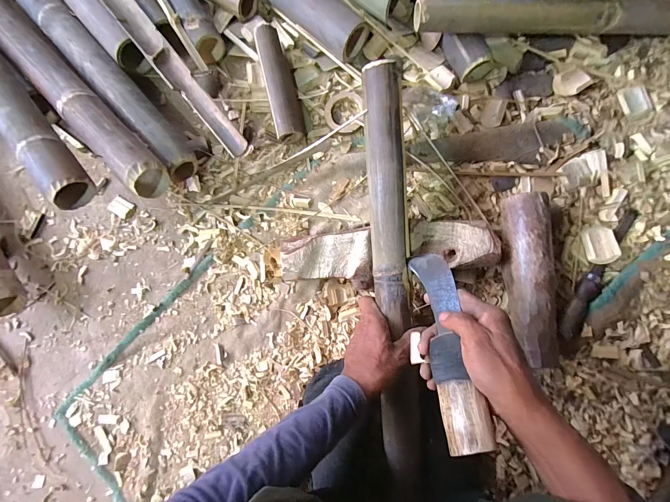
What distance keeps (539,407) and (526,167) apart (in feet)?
1.28

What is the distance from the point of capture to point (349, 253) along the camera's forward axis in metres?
0.50

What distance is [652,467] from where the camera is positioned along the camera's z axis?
45.0 cm

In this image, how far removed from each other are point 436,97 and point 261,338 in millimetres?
505

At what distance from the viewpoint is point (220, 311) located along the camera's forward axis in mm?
543

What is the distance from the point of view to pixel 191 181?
57.0cm

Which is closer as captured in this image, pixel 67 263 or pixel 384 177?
pixel 384 177

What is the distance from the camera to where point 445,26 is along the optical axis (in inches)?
18.68

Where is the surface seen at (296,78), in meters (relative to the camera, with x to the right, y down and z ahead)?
(-0.069, -0.314, 0.576)

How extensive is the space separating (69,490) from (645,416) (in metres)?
0.91

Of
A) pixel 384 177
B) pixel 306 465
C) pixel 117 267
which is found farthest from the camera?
pixel 117 267

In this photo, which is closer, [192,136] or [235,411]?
[235,411]

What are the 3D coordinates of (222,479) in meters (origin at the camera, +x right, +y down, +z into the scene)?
(-0.106, 0.216, 0.298)

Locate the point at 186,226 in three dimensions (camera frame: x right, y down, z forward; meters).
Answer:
(-0.267, -0.043, 0.567)

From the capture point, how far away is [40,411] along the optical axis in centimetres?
54.3

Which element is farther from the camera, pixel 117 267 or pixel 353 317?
pixel 117 267

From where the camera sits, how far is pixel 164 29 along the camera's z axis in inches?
21.23

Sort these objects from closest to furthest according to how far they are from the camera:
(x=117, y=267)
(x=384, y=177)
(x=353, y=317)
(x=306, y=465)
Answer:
1. (x=306, y=465)
2. (x=384, y=177)
3. (x=353, y=317)
4. (x=117, y=267)

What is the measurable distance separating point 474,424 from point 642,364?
37.1 cm

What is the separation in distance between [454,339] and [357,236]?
21.5cm

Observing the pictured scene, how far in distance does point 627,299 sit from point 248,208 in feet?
2.02

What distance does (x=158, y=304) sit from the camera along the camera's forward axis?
1.802 ft

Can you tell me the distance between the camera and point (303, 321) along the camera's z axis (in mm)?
528
